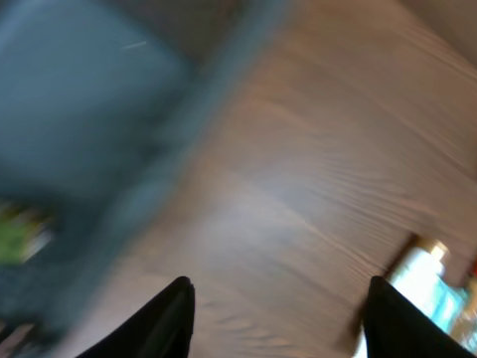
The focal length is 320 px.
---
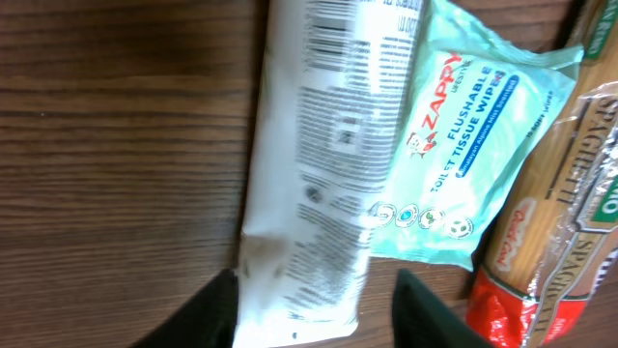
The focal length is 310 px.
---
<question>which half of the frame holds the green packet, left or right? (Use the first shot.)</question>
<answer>left</answer>
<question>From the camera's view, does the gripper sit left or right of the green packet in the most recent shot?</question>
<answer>left</answer>
